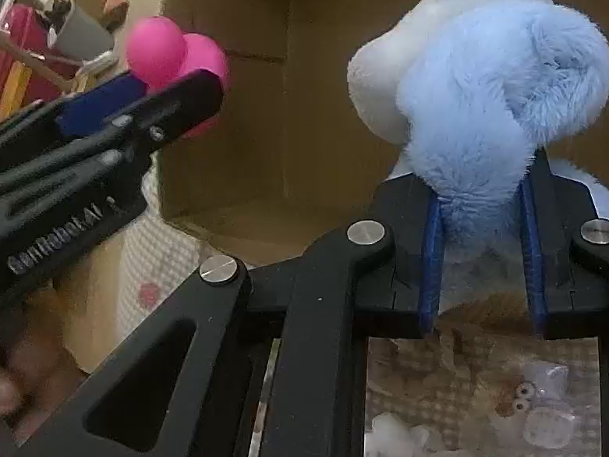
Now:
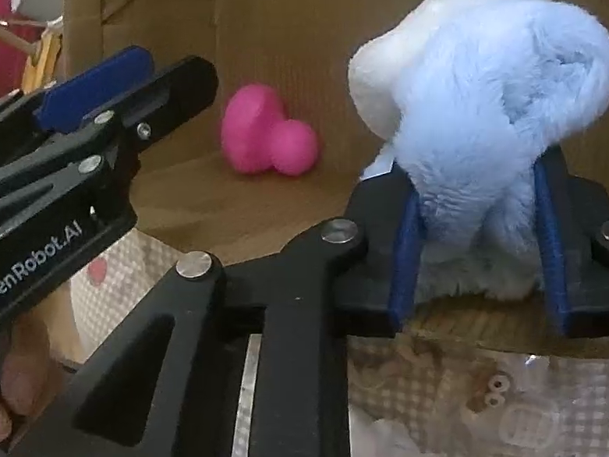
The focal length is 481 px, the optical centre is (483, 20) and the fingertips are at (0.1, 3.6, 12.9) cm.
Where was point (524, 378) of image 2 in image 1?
[547, 386]
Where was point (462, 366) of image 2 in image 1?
[495, 377]
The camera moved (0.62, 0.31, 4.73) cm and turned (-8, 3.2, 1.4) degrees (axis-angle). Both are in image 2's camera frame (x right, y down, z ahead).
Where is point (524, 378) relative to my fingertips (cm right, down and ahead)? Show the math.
Match in image 1: (547, 386)
Lens distortion: too large to triangulate
Estimated depth ≈ 15.0 cm
Right of the camera ≈ 1.6 cm
Down from the camera ≈ 14.1 cm
Offset = (right, down, depth) − fingertips = (1.6, 14.1, 15.0) − (0.1, 3.6, 12.9) = (1.5, 10.5, 2.1) cm
Between the fingers? no
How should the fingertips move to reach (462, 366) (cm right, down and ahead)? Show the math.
Match in image 1: (495, 377)
Lens distortion: too large to triangulate
Estimated depth ≈ 15.7 cm
Right of the camera ≈ -0.9 cm
Down from the camera ≈ 14.0 cm
Offset = (right, down, depth) − fingertips = (-0.9, 14.0, 15.7) − (0.1, 3.6, 12.9) = (-1.0, 10.4, 2.8) cm
Between the fingers? no
